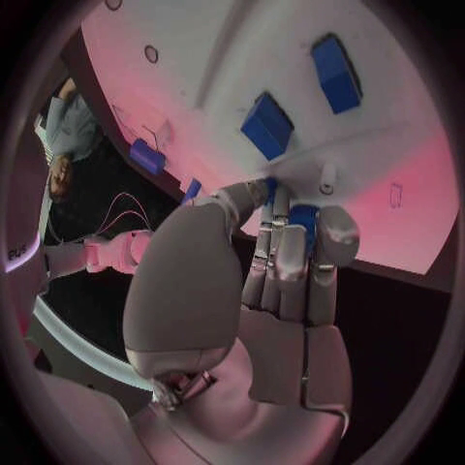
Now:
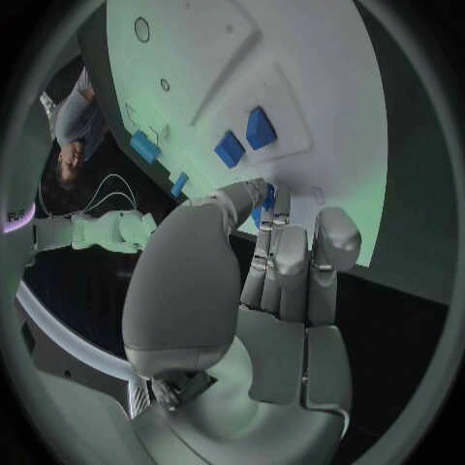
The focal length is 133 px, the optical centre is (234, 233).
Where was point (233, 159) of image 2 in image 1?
[280, 141]
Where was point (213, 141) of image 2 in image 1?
[236, 122]
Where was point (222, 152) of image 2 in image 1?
[260, 131]
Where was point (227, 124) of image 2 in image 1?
[260, 84]
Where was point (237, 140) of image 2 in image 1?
[280, 108]
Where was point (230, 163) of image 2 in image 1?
[274, 149]
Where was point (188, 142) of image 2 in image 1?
[197, 137]
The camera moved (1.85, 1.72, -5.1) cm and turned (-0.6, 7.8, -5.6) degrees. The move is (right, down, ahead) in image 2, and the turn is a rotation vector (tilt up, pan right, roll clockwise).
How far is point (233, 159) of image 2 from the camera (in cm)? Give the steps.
In image 1: (280, 141)
Lens distortion: too large to triangulate
Depth by eye ~ 11.1 cm
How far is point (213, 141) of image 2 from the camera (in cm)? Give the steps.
In image 1: (236, 122)
Lens distortion: too large to triangulate
Depth by eye ~ 13.6 cm
